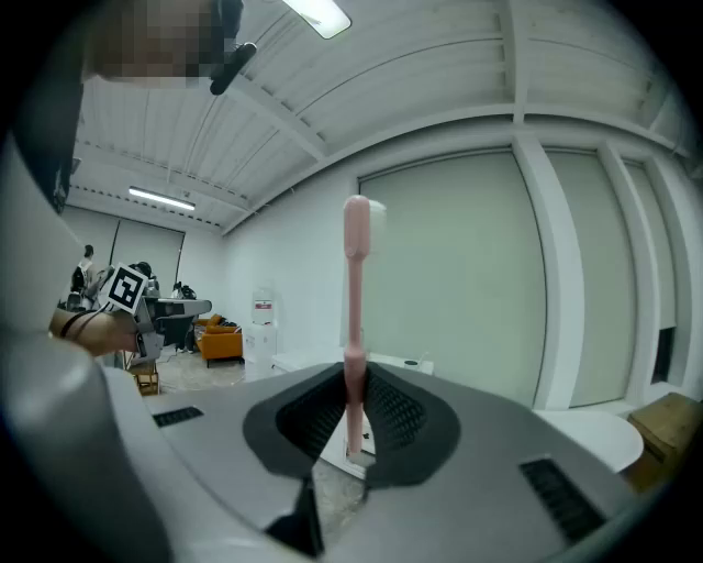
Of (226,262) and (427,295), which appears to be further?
(226,262)

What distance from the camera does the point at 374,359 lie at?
124.0cm

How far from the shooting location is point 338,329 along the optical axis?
1383mm

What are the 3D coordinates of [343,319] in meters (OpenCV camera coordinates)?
(-0.093, 0.335, 1.413)

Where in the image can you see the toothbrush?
(355, 275)

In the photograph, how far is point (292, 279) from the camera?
1.811 meters

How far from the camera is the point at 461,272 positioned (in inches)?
42.25

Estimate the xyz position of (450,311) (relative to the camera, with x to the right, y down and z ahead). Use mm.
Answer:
(694, 221, 1079)

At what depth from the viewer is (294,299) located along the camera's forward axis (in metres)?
1.749

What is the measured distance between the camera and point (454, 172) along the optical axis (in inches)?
45.67

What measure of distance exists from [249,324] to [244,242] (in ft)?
6.202

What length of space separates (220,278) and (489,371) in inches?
204.49

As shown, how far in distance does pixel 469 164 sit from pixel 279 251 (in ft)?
7.503

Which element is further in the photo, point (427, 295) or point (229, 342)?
point (229, 342)

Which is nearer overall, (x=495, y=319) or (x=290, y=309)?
(x=495, y=319)

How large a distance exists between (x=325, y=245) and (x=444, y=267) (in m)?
1.079

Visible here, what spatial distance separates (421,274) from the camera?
1234 millimetres

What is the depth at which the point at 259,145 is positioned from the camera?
144.2cm
